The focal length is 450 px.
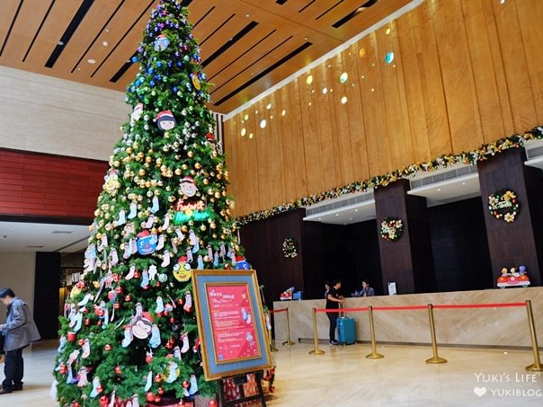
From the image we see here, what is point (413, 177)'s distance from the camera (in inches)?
399

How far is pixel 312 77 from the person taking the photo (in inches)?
475

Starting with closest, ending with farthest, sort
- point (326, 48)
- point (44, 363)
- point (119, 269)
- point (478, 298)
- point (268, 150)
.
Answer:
point (119, 269), point (478, 298), point (44, 363), point (326, 48), point (268, 150)

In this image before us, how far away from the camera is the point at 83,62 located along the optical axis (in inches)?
425

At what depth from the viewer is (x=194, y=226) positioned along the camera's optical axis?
4.51 m

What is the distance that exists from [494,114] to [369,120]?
2.85 m

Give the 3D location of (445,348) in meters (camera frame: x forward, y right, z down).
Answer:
(8.02, 3.08, 2.56)

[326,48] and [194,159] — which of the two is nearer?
[194,159]

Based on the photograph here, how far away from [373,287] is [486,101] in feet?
23.7

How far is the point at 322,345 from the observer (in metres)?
9.84

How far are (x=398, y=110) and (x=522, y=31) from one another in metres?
2.70

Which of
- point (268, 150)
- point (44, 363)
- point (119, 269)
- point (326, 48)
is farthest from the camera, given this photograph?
point (268, 150)

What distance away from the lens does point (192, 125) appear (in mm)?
4862

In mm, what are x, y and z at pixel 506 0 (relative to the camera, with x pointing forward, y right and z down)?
(8250, 4271, -3693)

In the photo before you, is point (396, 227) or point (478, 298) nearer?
point (478, 298)

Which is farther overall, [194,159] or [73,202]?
[73,202]

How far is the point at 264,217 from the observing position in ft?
44.6

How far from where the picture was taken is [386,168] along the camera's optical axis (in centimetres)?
1021

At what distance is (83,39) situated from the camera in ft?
32.6

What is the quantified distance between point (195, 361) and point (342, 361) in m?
3.65

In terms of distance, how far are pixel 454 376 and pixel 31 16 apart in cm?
980

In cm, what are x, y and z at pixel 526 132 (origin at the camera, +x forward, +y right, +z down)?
(789, 442, -123)

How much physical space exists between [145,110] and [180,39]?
3.14 feet
